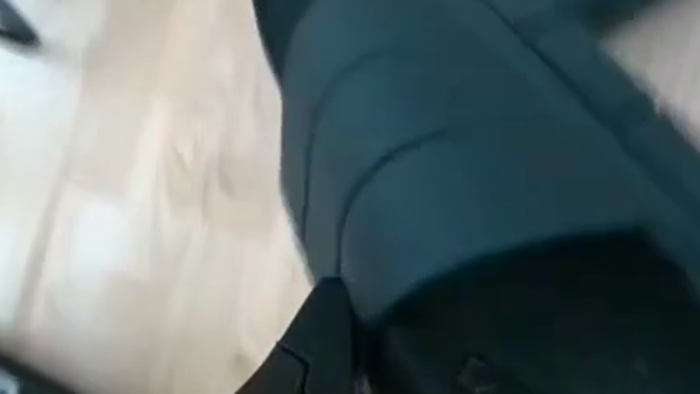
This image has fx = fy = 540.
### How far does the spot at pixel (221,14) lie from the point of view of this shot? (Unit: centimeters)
30.4 cm

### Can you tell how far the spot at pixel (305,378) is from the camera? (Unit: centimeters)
6.6 cm

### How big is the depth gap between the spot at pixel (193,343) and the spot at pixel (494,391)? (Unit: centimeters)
23.6 cm

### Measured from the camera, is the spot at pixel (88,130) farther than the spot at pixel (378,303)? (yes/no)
yes

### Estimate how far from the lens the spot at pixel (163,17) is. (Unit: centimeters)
31.4 cm

